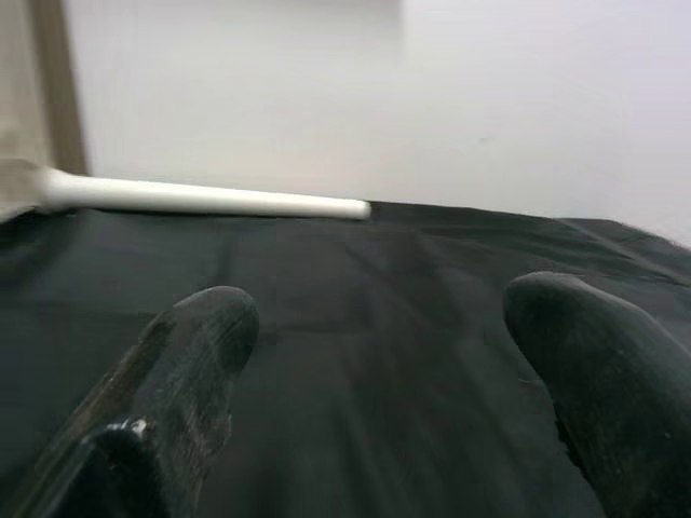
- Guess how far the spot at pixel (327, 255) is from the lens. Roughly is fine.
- Somewhere near 43 centimetres.
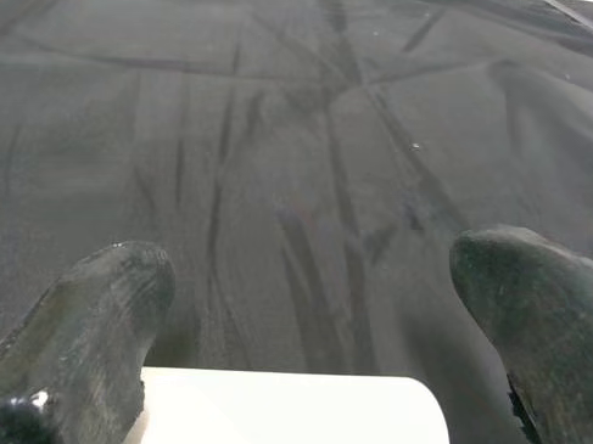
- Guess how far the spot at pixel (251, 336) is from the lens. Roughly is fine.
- Somewhere near 15 centimetres.
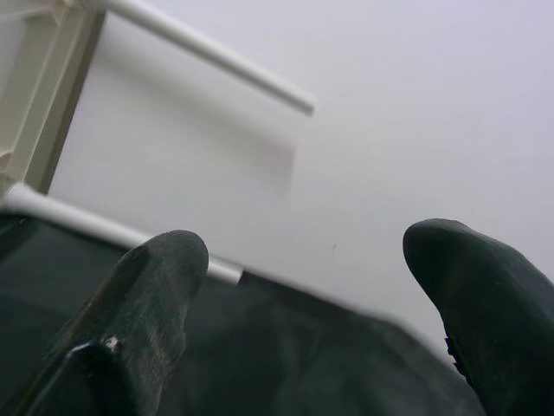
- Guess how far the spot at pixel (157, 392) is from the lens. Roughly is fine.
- Somewhere near 7 centimetres.
